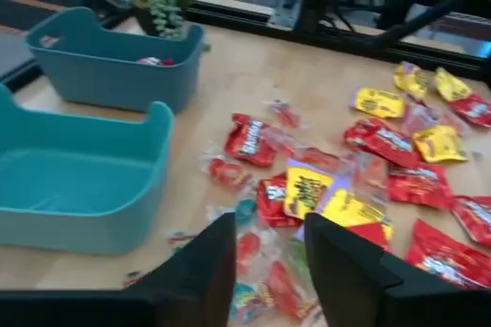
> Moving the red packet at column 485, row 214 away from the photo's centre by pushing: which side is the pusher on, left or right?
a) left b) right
a
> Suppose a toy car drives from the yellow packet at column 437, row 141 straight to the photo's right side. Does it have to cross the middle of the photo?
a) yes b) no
b
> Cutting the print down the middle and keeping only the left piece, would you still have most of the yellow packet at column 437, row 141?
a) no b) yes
a
